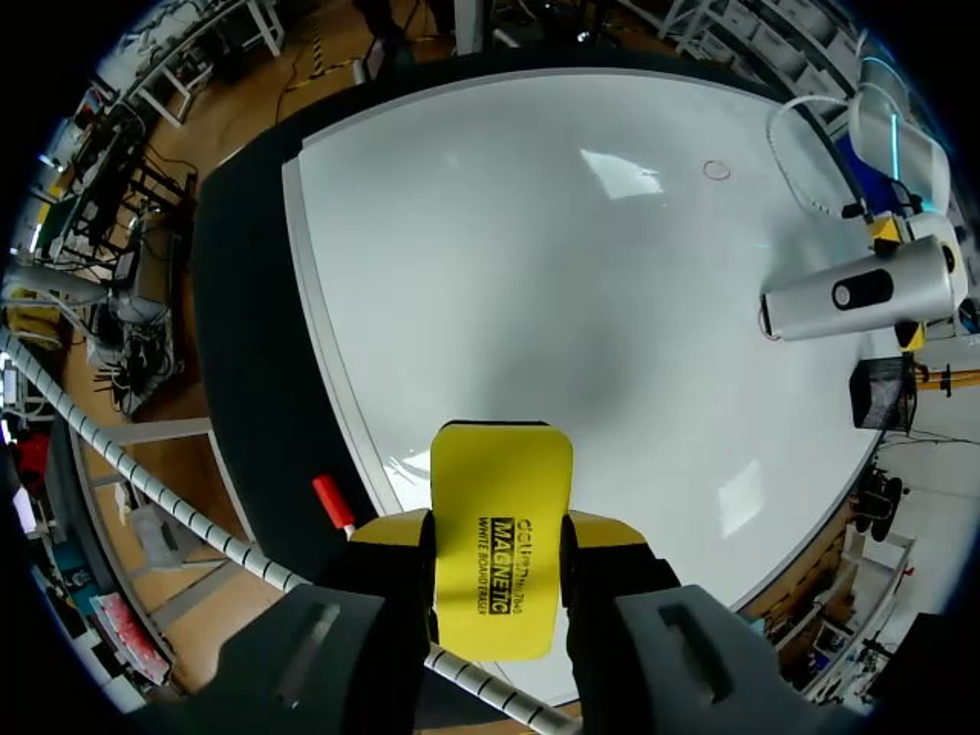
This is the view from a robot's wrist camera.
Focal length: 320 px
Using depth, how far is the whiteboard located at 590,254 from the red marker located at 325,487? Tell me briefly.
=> ~24.0 cm
